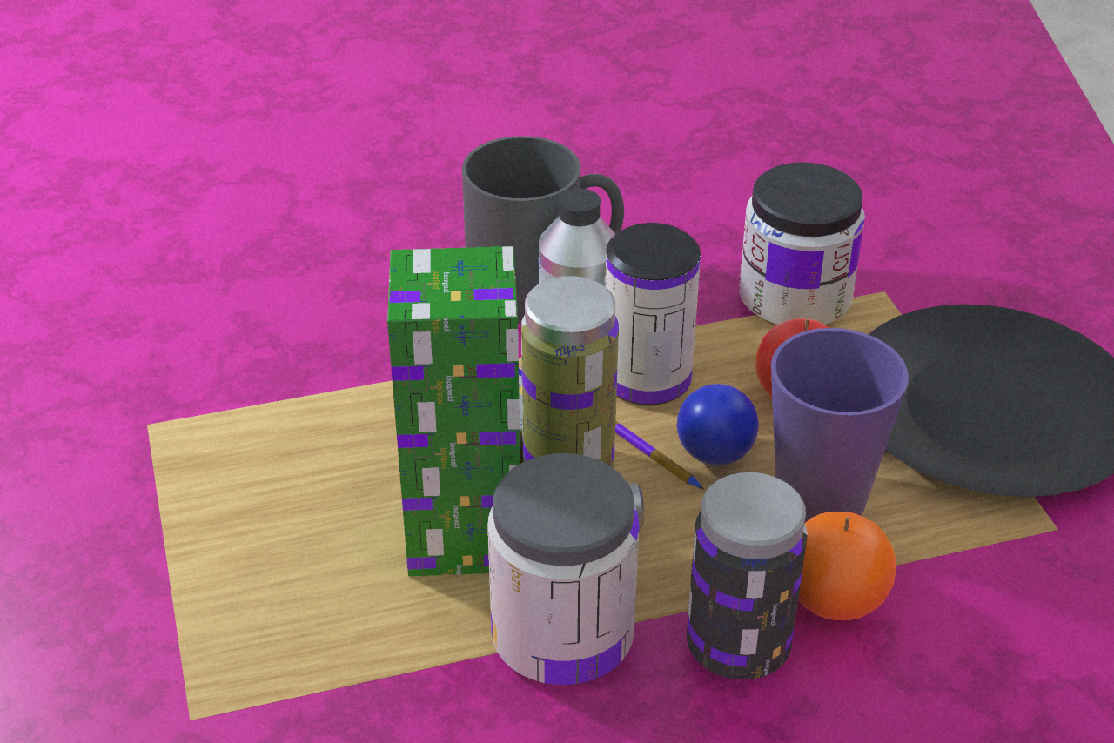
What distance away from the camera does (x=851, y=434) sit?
103.5 centimetres

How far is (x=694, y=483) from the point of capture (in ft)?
3.715

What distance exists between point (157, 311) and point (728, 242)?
466mm

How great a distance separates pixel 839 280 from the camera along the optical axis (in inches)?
48.99

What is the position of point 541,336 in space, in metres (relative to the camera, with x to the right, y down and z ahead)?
(-0.010, -0.022, 1.041)

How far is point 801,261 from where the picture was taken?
1.224m

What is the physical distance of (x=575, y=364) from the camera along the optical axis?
1.045 metres

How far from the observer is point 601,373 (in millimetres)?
1059

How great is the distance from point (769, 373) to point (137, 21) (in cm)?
82.7

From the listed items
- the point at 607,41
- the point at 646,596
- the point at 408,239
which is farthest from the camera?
the point at 607,41

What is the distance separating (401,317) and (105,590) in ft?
0.966

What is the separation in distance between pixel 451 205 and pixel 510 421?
45.1 centimetres

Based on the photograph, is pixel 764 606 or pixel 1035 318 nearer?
pixel 764 606

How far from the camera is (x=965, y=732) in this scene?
0.977 m

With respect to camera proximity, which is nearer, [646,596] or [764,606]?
[764,606]

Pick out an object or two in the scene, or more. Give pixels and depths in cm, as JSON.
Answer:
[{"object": "can", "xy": [654, 310], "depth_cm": 114.0}, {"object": "pen", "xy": [656, 455], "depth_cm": 115.1}]

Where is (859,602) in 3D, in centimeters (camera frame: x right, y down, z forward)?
(18.6, 14.2, 100.8)

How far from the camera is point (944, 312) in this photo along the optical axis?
126.3 cm
